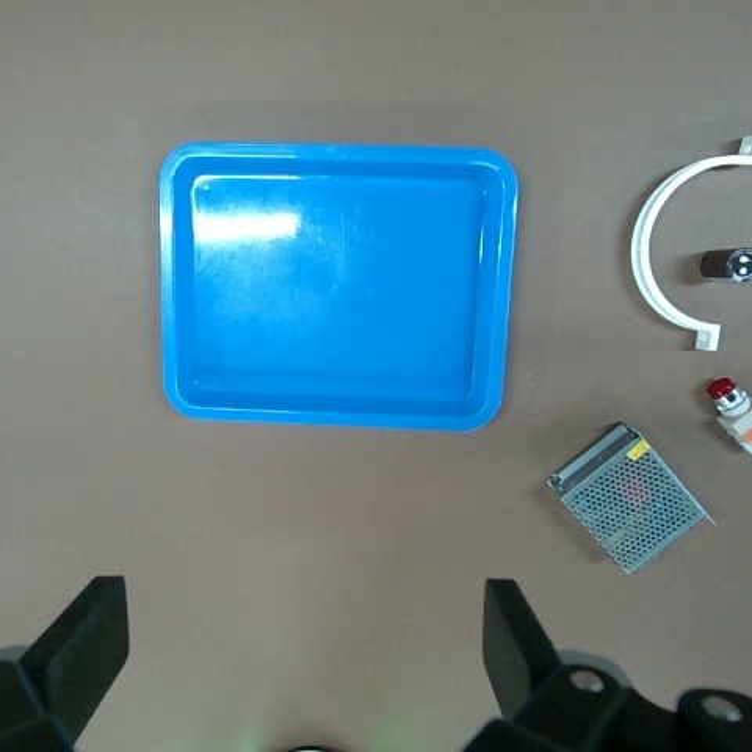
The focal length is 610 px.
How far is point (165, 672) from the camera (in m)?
0.700
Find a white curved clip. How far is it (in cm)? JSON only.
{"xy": [751, 149], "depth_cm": 54.8}
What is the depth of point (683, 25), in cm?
54.8
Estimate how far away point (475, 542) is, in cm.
65.3
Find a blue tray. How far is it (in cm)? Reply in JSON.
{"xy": [336, 278], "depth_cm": 60.5}
